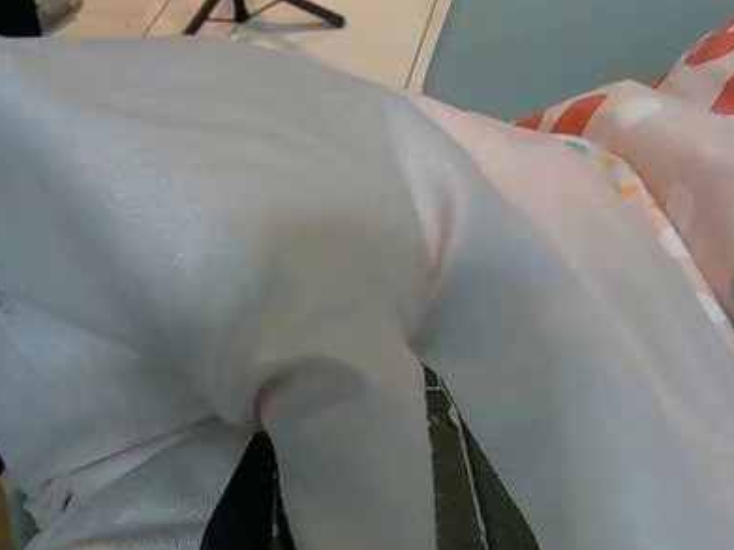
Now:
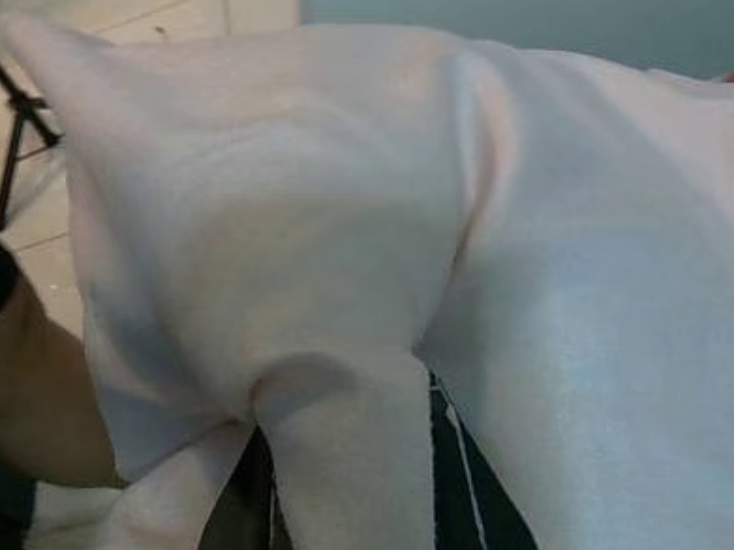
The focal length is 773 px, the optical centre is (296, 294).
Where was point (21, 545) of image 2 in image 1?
hidden
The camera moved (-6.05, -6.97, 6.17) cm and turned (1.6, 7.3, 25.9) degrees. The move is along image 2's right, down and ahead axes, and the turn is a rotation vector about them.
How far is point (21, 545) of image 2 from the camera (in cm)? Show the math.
Match in image 1: hidden, so can't triangulate
Estimated depth ≈ 89.6 cm
